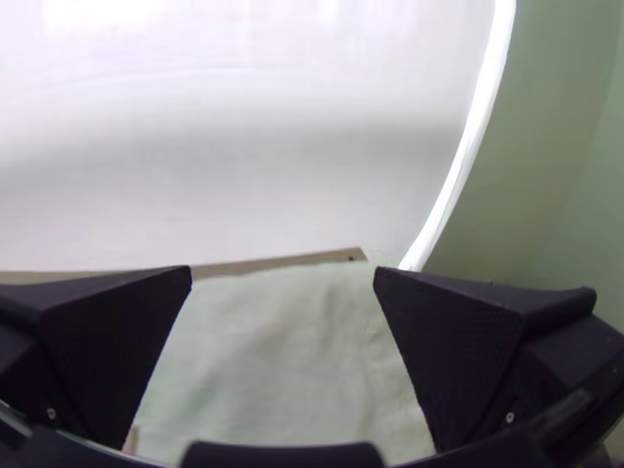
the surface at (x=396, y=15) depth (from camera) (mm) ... 293
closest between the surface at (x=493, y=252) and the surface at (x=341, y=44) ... surface at (x=341, y=44)
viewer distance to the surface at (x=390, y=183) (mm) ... 483
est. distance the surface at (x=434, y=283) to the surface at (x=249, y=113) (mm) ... 306
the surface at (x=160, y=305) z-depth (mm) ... 81
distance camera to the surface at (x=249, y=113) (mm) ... 318
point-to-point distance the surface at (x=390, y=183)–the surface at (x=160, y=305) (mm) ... 453
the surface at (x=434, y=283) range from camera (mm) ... 74
